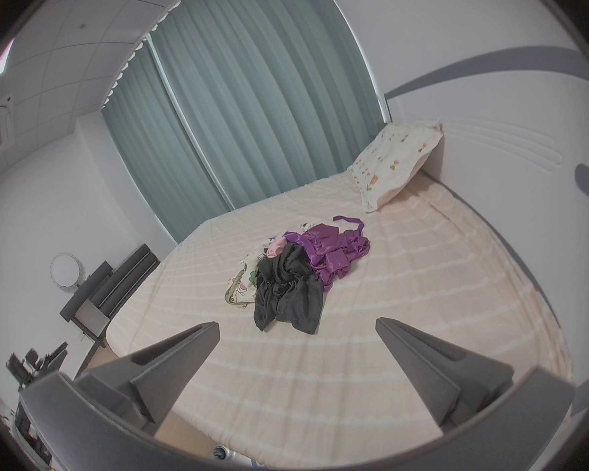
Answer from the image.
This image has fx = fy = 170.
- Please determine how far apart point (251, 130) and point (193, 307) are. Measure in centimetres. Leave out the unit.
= 154.7
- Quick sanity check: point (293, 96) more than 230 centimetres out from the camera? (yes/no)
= no
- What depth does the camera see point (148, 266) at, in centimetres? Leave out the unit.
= 216.7
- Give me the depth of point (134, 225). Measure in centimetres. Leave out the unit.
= 205.5
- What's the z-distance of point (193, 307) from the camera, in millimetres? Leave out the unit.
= 613
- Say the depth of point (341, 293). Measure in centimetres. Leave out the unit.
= 42.7
